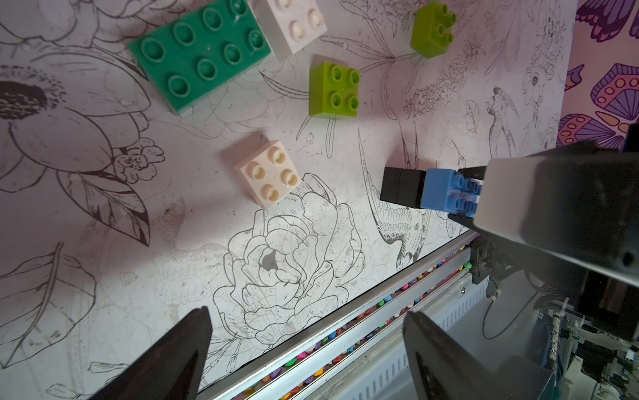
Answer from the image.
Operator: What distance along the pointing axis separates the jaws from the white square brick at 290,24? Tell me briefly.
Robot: 4.0 in or so.
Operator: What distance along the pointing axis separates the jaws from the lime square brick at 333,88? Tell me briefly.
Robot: 4.3 in or so.
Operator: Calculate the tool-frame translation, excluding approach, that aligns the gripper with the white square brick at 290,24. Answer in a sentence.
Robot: It's 0.5 in to the left and 4.5 in up in the gripper's frame.
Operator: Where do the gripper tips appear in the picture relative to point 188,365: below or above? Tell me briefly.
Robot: In the picture, the gripper tips are above point 188,365.
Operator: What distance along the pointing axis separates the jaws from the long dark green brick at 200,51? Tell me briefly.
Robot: 2.8 in or so.
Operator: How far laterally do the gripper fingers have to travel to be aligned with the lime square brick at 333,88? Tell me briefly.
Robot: I'd say 0.7 in to the right.
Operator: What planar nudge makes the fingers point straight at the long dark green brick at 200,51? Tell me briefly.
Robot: That's 2.2 in to the left and 3.9 in up.
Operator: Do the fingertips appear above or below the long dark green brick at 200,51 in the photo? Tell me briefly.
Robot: In the photo, the fingertips are below the long dark green brick at 200,51.
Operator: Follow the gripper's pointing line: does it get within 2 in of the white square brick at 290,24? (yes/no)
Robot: no
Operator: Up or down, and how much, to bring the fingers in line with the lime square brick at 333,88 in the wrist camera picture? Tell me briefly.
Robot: 3.2 in up in the wrist view.
